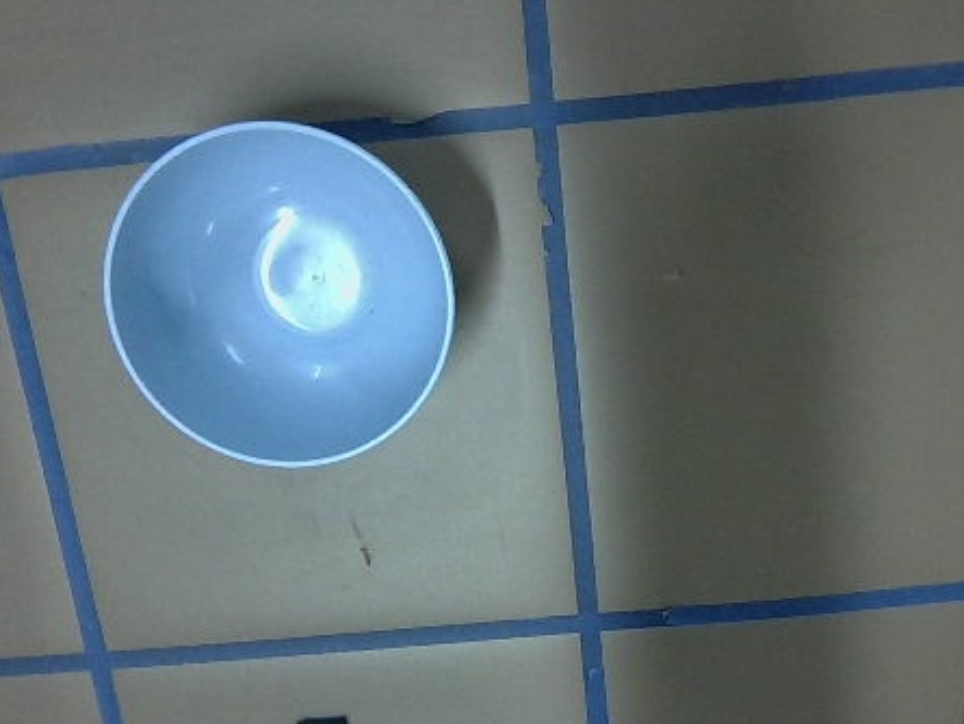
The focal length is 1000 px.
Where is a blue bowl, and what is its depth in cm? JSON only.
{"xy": [280, 276], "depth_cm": 43.8}
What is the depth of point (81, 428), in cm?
46.2
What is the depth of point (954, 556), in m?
0.47
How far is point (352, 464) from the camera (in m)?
0.47
